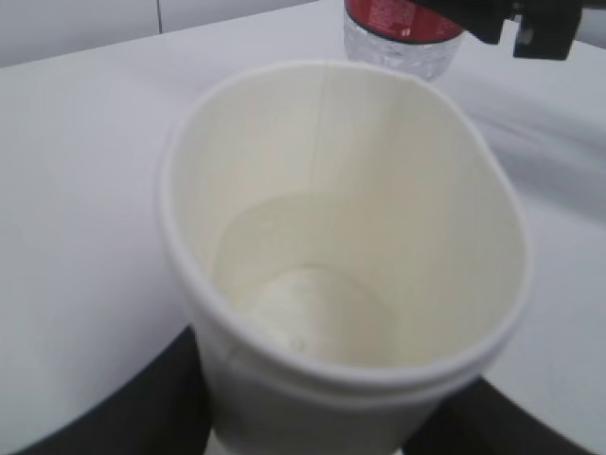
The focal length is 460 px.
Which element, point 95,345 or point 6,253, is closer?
point 95,345

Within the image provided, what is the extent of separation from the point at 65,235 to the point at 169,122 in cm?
11.3

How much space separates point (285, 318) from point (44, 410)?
0.08 m

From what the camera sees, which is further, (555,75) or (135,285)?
(555,75)

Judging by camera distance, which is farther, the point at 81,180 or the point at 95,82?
the point at 95,82

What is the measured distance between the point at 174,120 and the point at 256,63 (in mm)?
122

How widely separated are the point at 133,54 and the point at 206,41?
7.1 centimetres

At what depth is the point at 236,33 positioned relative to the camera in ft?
1.44

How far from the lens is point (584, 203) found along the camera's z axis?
26.8 centimetres

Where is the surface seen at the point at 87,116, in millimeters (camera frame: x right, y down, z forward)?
(-131, -58, 286)

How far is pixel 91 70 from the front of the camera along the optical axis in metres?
0.34

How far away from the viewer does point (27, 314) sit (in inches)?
6.60

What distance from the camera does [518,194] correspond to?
26.7 cm

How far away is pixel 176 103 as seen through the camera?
0.31 m

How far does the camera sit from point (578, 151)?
321mm

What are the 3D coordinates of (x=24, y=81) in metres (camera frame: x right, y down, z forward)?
(-0.186, -0.087, 0.313)

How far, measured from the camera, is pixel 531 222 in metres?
0.25
